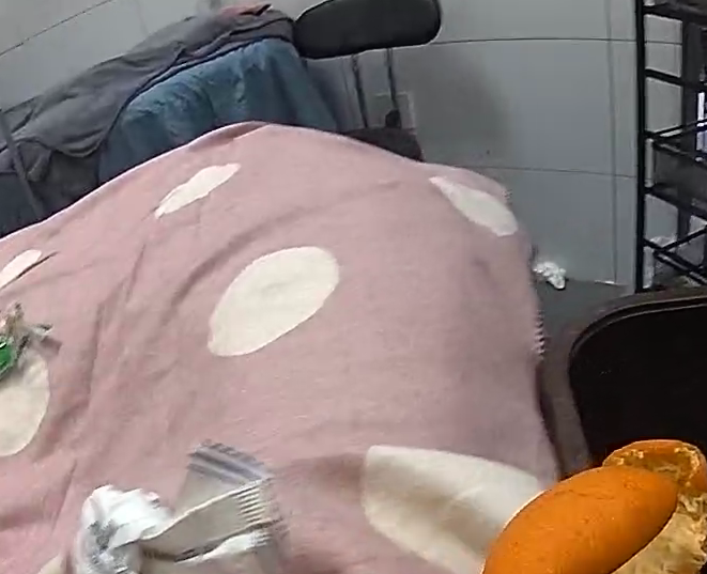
hey which is further back, the spot at (159, 68) or the spot at (501, 514)
Answer:
the spot at (159, 68)
Find the depth of the spot at (370, 136).
Answer:
1.311 m
distance from the spot at (326, 64) to the spot at (112, 65)?
Answer:
0.466 m
